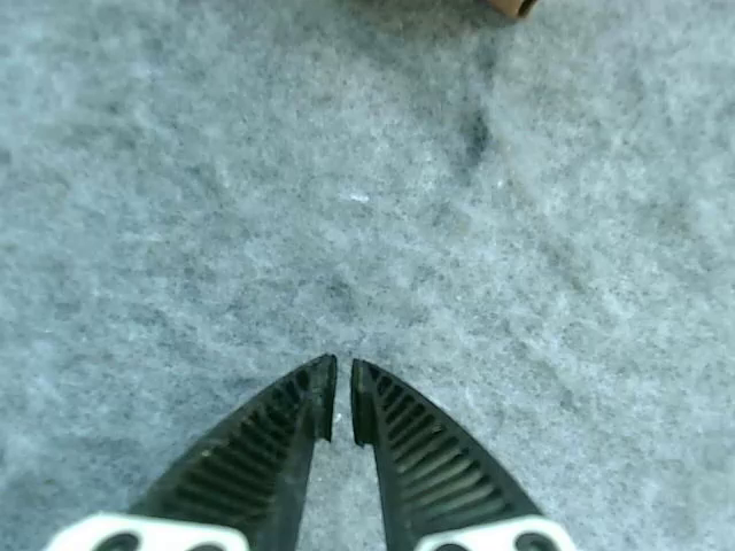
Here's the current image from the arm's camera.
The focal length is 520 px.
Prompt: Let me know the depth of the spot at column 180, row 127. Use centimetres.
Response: 13.2

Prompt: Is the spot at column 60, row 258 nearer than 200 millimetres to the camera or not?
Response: Yes.

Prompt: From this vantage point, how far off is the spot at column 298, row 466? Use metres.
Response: 0.093

